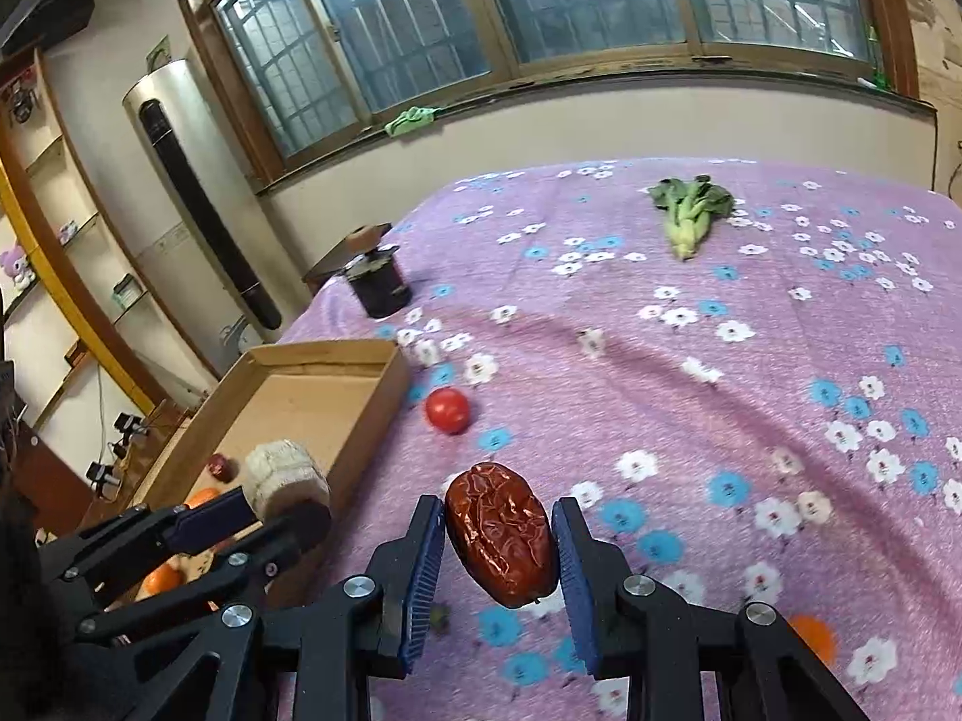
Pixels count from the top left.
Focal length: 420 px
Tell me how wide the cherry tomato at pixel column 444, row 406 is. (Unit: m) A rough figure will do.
Around 0.03m.

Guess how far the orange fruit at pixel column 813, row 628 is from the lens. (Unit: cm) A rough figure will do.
Around 12cm.

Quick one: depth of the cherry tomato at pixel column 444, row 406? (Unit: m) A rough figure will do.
Around 0.26m.

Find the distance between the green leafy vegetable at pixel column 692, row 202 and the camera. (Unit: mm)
Around 360mm.

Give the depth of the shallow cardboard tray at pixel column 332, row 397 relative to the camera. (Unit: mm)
Around 338mm.

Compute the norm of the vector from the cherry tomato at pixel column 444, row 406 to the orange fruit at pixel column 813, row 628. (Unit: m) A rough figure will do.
Around 0.24m.

